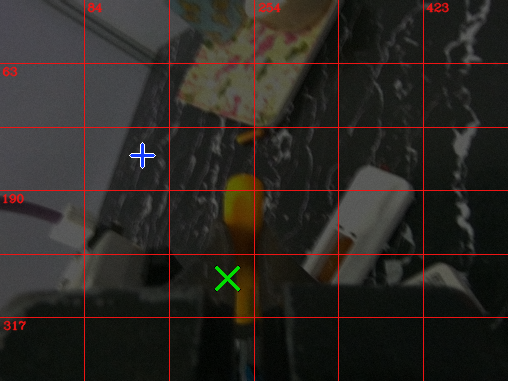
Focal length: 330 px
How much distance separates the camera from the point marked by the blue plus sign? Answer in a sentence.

It's 26in away.

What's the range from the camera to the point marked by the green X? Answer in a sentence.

I'd estimate 3in.

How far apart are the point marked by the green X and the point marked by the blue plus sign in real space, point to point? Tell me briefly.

roughly 25in

